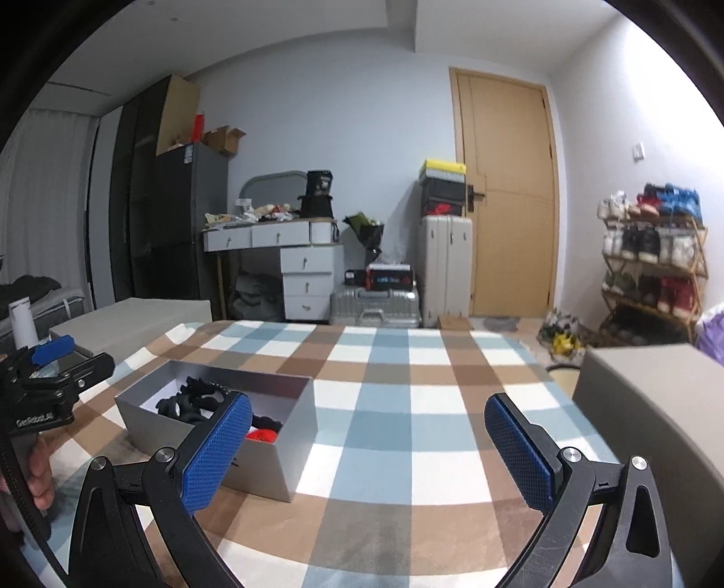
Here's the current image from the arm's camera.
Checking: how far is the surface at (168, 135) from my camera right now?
1544 millimetres
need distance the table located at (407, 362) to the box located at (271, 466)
292 millimetres
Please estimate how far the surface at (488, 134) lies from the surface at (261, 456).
2412 millimetres
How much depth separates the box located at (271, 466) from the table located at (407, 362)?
262 millimetres
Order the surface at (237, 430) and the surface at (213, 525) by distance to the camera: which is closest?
the surface at (237, 430)
